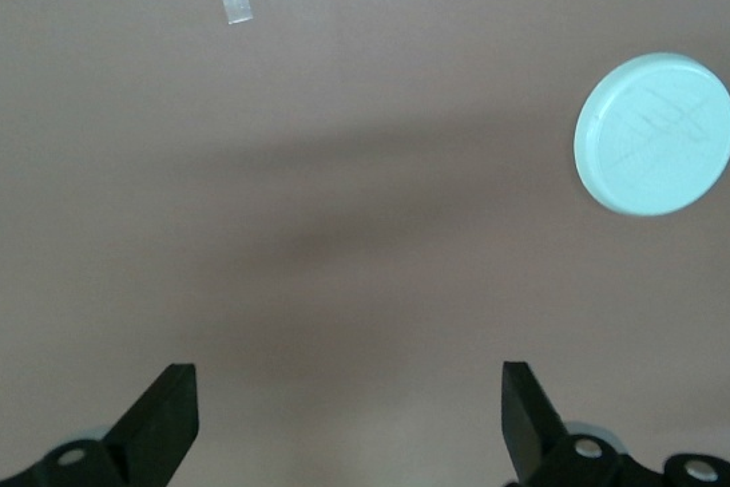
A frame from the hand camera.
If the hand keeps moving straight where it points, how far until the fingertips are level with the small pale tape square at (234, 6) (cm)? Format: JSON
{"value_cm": 35.3}
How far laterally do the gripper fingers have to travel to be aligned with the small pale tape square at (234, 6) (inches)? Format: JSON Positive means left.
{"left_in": 5.2}
